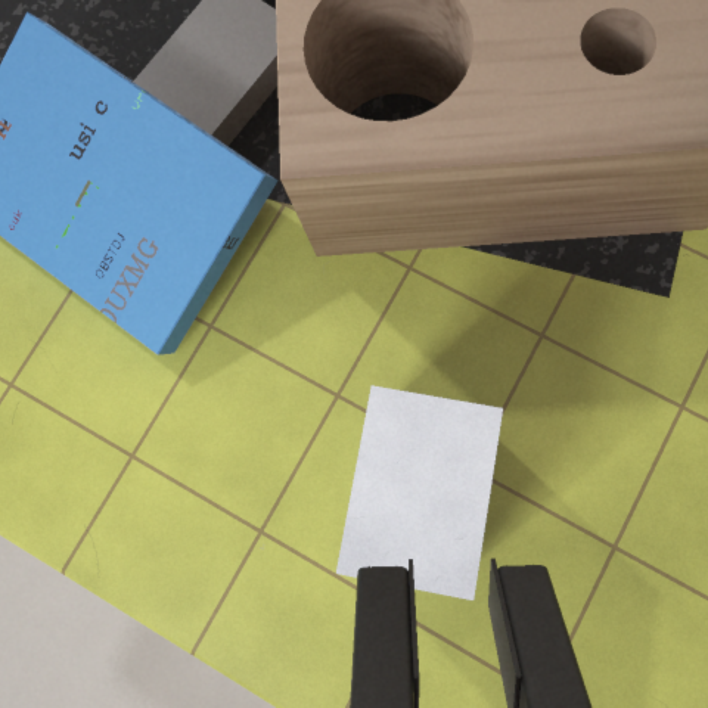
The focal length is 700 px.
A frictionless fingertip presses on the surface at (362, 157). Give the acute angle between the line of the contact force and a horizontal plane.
90°

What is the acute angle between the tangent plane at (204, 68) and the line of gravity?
90°

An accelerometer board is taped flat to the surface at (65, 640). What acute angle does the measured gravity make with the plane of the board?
90°

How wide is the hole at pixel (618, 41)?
22mm

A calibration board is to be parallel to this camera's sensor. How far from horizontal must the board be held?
12°

